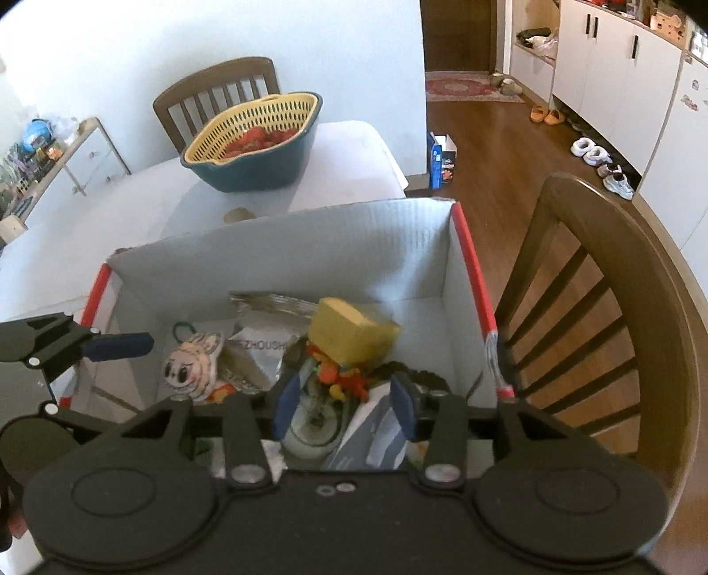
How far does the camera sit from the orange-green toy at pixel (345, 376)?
About 0.201 m from the camera.
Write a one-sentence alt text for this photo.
A robot gripper reaches over an open box of assorted small items in a home with wooden chairs and a white table.
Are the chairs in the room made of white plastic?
No, the chairs are brown and look wooden, with slatted backs.
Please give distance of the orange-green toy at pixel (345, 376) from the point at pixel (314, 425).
Roughly 0.038 m in a straight line.
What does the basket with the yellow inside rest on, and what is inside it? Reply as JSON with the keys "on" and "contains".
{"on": "white table", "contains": "red items"}
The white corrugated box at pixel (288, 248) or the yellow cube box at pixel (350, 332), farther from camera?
Probably the white corrugated box.
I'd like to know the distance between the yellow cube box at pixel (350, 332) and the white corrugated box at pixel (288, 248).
My estimate is 0.074 m.
